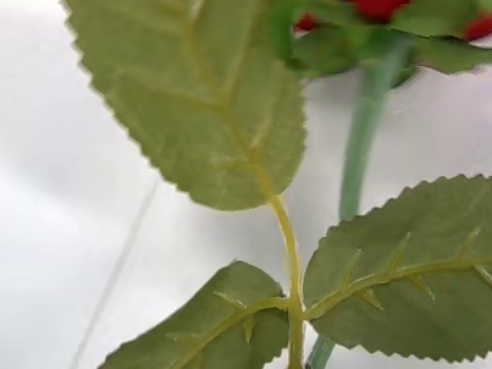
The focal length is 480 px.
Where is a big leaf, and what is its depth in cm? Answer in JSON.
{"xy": [444, 269], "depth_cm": 8.1}
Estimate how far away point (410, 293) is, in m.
0.08
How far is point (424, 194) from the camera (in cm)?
8.6
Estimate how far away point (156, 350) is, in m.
0.09
